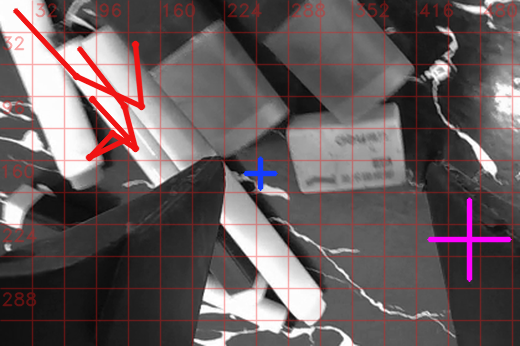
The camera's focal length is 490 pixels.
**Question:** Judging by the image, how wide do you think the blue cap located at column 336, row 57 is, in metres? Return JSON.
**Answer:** {"answer_m": 0.033}

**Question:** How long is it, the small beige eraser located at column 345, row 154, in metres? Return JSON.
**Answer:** {"answer_m": 0.033}

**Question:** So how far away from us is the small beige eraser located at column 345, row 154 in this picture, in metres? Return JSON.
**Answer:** {"answer_m": 0.141}

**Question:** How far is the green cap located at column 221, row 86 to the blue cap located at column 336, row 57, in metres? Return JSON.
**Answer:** {"answer_m": 0.034}

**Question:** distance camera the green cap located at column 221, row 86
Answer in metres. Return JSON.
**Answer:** {"answer_m": 0.135}

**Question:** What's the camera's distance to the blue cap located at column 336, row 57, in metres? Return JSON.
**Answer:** {"answer_m": 0.125}

